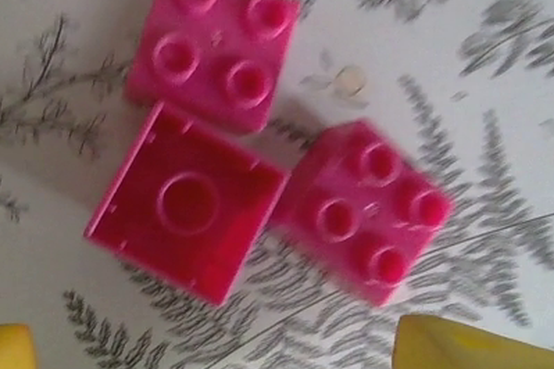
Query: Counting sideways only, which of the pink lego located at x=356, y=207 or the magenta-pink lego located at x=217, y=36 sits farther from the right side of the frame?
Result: the magenta-pink lego
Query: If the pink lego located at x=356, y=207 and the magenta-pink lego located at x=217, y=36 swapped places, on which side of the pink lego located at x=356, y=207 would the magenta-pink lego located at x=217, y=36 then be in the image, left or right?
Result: right
